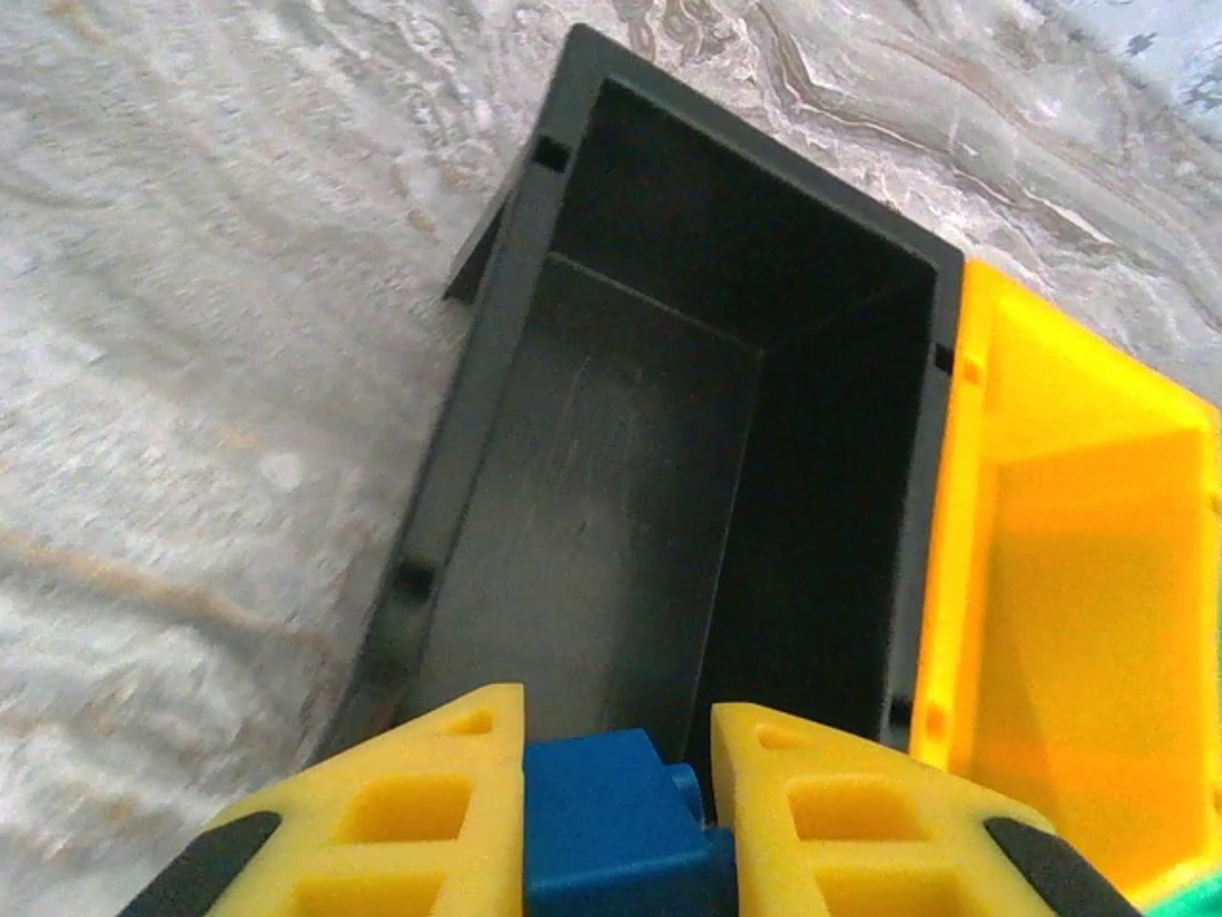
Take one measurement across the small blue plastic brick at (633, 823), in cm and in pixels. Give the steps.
True size ≈ 1.5 cm
Edges: (526, 825), (704, 823)
Size in pixels = √((704 − 526)² + (825 − 823)²) = 178 px
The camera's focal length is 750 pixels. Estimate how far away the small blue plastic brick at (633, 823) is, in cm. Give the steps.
Distance = focal length × true size / size in pixels = 750 × 1.5 / 178 = 6.3 cm
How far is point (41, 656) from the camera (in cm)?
16.5
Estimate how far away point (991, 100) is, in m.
0.352
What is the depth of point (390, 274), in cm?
21.4
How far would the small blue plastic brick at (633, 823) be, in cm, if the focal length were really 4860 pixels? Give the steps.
Distance = focal length × true size / size in pixels = 4860 × 1.5 / 178 = 41.0 cm
